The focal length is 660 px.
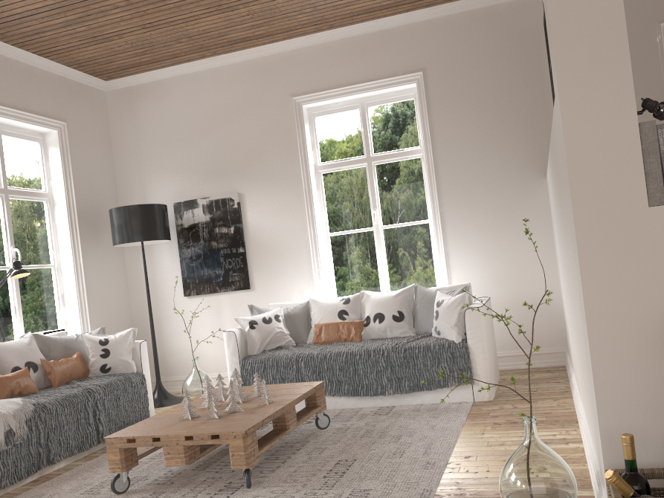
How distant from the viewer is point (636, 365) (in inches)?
82.9

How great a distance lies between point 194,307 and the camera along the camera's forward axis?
634 centimetres

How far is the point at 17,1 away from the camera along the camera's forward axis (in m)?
4.64

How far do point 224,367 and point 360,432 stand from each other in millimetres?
2590

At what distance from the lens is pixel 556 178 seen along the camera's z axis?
320 cm

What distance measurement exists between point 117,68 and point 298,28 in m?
1.78

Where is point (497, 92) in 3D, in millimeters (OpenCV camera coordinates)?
(1370, -1298, 5477)

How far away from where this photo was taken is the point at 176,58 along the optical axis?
610 centimetres

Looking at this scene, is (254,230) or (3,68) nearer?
(3,68)

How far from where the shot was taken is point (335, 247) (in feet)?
20.1

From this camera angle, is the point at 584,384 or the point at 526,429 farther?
the point at 584,384

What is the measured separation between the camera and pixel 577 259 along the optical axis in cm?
222

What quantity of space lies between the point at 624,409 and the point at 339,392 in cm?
274

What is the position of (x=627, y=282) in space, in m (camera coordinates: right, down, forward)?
(0.95, 0.11, 2.11)

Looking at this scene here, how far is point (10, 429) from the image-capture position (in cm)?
362

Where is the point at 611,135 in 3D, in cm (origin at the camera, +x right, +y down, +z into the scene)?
(90, -37, 212)

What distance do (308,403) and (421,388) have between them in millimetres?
862

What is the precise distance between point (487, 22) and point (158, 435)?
4.19 m

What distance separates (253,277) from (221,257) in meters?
0.36

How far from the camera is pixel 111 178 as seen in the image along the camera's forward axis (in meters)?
6.52

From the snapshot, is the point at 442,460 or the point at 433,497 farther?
the point at 442,460

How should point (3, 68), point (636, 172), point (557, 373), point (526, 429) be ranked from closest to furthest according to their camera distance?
point (636, 172) < point (526, 429) < point (557, 373) < point (3, 68)

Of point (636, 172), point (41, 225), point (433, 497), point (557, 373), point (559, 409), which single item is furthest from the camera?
point (41, 225)
